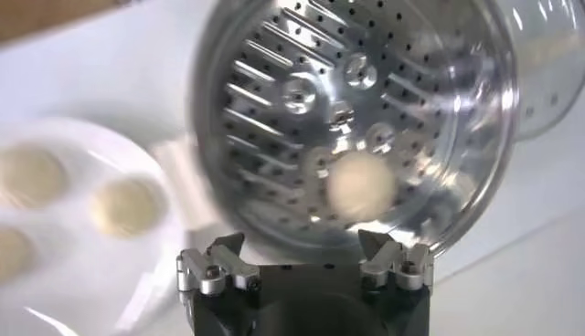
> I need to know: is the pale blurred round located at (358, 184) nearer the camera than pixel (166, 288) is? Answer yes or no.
yes
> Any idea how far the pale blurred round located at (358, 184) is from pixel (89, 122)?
Estimated: 37 cm.
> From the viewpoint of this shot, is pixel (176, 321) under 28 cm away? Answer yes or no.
no
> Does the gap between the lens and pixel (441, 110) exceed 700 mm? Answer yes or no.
no
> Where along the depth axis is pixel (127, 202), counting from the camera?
The depth is 42 cm.
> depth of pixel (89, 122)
Roughly 41 cm from the viewpoint.
